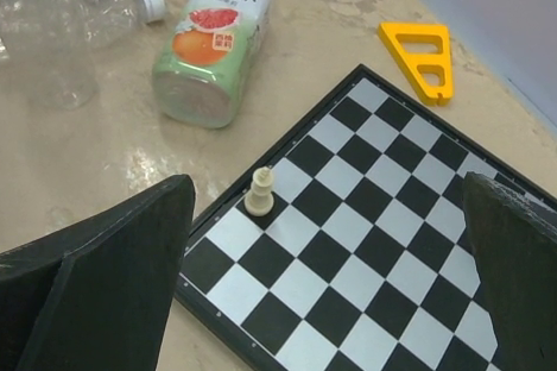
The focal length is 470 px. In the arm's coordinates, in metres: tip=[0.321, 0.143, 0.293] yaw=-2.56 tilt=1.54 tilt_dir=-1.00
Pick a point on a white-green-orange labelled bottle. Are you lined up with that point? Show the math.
White-green-orange labelled bottle: at (213, 38)
Spot straight below the gripper: (256, 358)
Error right in the picture ~ -0.072 m
Error up in the picture ~ 0.257 m
Picture right, in the arm's axes = (cos(yaw), sin(yaw)) = (cos(-2.56), sin(-2.56)) = (-0.836, -0.549)
Picture up, in the arm's axes = (-sin(yaw), cos(yaw)) = (0.549, -0.836)
Move = error right * picture right + error up * picture up = -0.072 * (-0.836, -0.549) + 0.257 * (0.549, -0.836) = (0.201, -0.175) m
New position = tip + move = (0.321, 0.143) + (0.201, -0.175) = (0.522, -0.032) m
Distance to move = sqrt(0.201**2 + (-0.175)**2) = 0.267 m
Lined up (within 0.02 m)? 0.267 >= 0.02, so no
